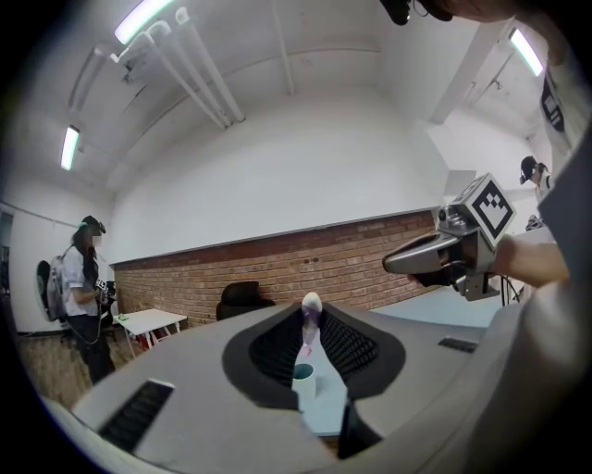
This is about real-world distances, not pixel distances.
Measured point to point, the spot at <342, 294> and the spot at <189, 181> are 172 centimetres apart.
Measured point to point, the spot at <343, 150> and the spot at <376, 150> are 27 centimetres apart.
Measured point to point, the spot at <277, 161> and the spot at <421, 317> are 143 centimetres apart.
